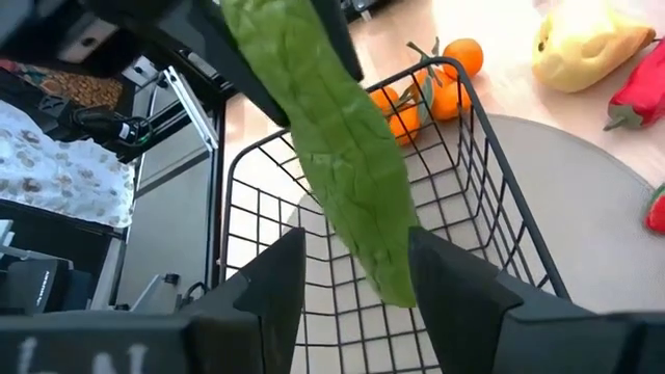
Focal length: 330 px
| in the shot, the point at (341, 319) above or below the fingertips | below |
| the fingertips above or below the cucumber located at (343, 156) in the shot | below |
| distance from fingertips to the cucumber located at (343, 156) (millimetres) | 34 |
